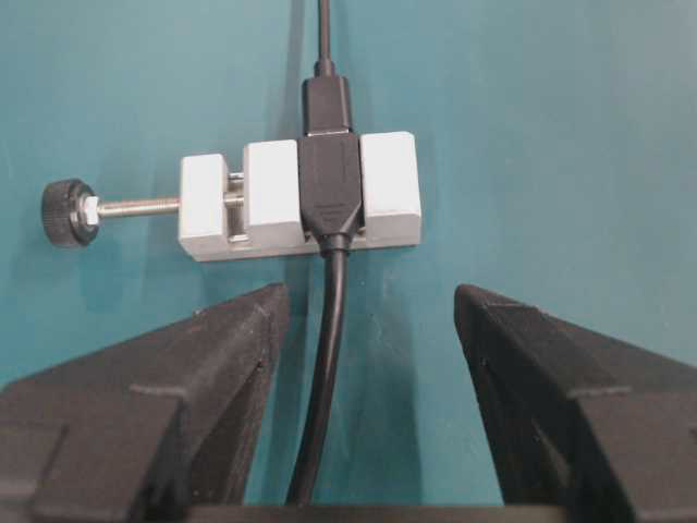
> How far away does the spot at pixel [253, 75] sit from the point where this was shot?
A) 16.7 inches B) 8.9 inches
B)
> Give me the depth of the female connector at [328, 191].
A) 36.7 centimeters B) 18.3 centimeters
B)
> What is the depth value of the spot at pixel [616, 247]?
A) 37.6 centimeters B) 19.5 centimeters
B)
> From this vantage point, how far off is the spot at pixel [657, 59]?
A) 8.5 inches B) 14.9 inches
A)
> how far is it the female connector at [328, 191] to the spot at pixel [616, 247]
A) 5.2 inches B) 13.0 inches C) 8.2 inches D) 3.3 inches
D)
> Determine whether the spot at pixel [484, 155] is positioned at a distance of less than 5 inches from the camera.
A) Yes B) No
B)
